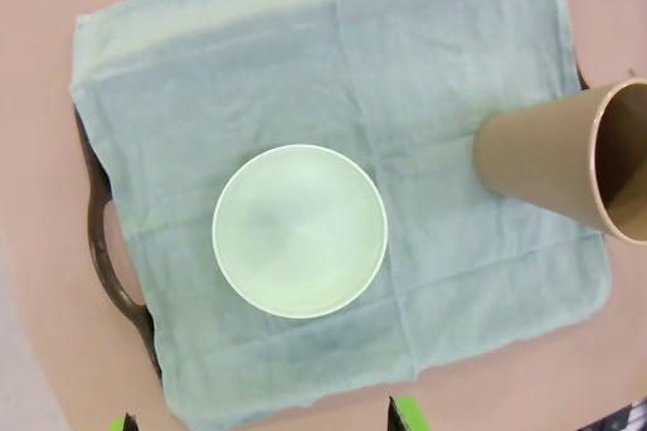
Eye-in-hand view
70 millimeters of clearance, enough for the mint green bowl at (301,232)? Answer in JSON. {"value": false}
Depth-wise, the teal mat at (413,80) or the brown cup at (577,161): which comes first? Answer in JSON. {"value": "brown cup"}
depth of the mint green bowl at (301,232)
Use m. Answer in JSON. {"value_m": 0.340}
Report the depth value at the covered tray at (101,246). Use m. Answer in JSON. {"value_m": 0.317}
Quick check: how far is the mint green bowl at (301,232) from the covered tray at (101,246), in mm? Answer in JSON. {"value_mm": 151}
